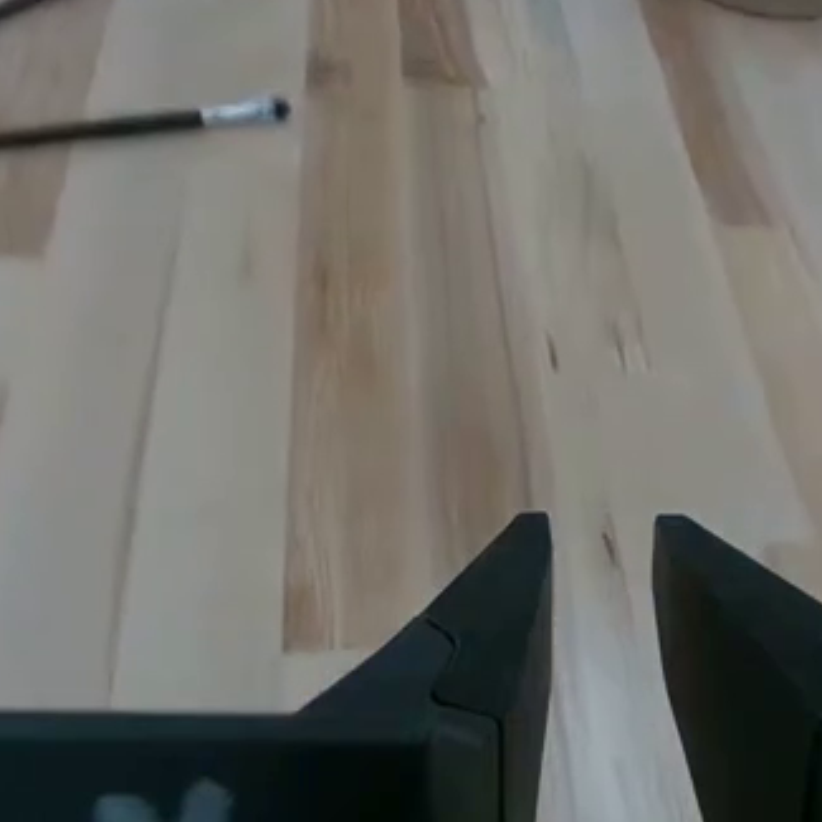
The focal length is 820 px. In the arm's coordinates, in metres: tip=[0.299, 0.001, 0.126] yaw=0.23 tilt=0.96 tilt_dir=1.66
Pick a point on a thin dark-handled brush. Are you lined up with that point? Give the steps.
Thin dark-handled brush: at (259, 110)
Where the gripper would land if lowered vertically: (462, 751)
Gap right in the picture ≈ -0.098 m
Gap up in the picture ≈ 0.252 m
Picture right, in the arm's axes = (cos(yaw), sin(yaw)) = (cos(0.23), sin(0.23)) = (0.974, 0.228)
Picture up, in the arm's axes = (-sin(yaw), cos(yaw)) = (-0.228, 0.974)
Move = gap right × picture right + gap up × picture up = -0.098 × (0.974, 0.228) + 0.252 × (-0.228, 0.974) = (-0.153, 0.223) m
New position = tip + move = (0.299, 0.001) + (-0.153, 0.223) = (0.146, 0.224) m
Distance to move = √((-0.153)² + 0.223²) = 0.270 m
Lined up (within 0.02 m)? 0.270 ≥ 0.02, so no
